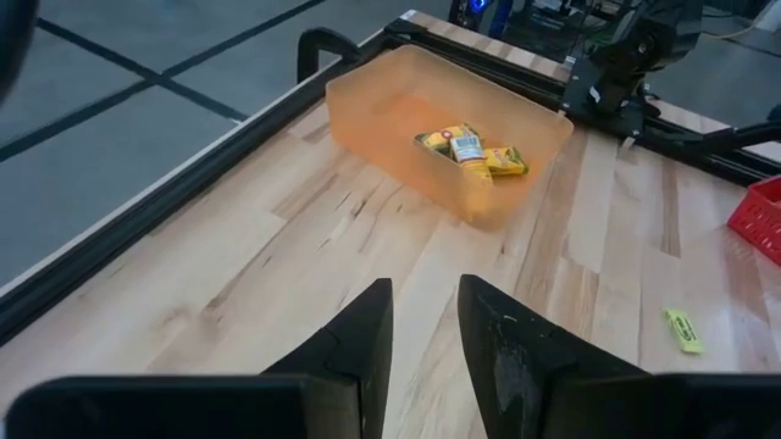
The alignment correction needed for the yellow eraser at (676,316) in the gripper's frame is 27 centimeters right and 17 centimeters down.
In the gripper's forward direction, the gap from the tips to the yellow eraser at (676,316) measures 24 centimeters.
